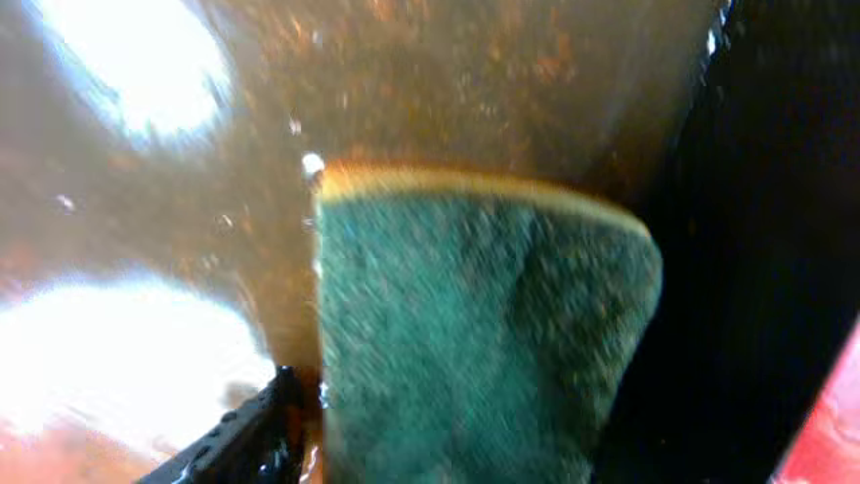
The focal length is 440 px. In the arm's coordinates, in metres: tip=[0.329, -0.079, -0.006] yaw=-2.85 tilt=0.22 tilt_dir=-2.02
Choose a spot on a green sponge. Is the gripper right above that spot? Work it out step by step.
Green sponge: pixel (491, 280)
Where the gripper would land: (428, 397)
Gap right in the image ~ 0.009 m
Gap up in the image ~ 0.033 m
Image right, in the arm's axes = (cos(yaw), sin(yaw)) = (cos(-2.85), sin(-2.85)) = (-0.958, -0.287)
Image up, in the arm's axes = (-sin(yaw), cos(yaw)) = (0.287, -0.958)
Move = gap right * image right + gap up * image up = 0.009 * (-0.958, -0.287) + 0.033 * (0.287, -0.958) = (0.001, -0.034) m
Goal = tip + move = (0.329, -0.079) + (0.001, -0.034) = (0.330, -0.113) m
Distance to move = sqrt(0.001**2 + (-0.034)**2) = 0.034 m
Lined up (within 0.02 m)? 0.034 >= 0.02, so no
